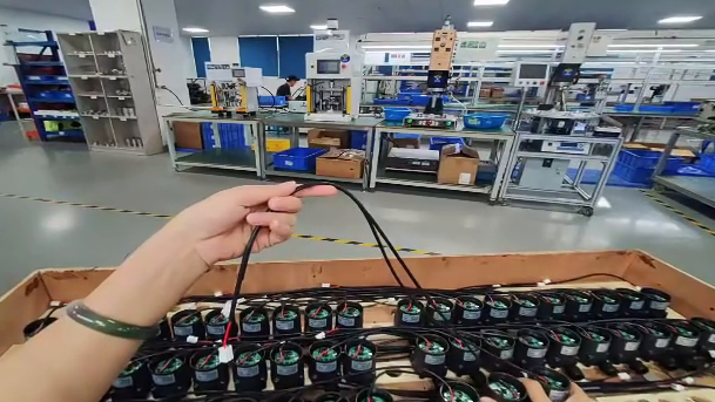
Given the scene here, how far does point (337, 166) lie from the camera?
3.34 meters

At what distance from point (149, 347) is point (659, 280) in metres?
1.04

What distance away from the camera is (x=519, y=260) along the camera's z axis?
2.779 feet

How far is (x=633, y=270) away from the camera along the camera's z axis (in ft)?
3.06

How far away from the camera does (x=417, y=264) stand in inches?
31.47

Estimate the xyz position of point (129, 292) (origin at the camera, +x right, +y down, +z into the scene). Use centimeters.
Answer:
(-16.6, 8.8, 26.1)

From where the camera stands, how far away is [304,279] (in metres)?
0.77

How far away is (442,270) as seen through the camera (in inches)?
32.35

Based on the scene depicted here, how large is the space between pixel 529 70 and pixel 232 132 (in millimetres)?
3777

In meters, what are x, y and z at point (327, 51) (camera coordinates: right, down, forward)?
(-0.276, -1.790, 3.182)

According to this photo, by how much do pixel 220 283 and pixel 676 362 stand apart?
828mm

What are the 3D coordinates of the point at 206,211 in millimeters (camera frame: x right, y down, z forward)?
(-121, 11, 285)

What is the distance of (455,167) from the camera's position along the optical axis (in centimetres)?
327.4

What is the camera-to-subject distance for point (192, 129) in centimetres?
534.6

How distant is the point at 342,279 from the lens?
2.556ft
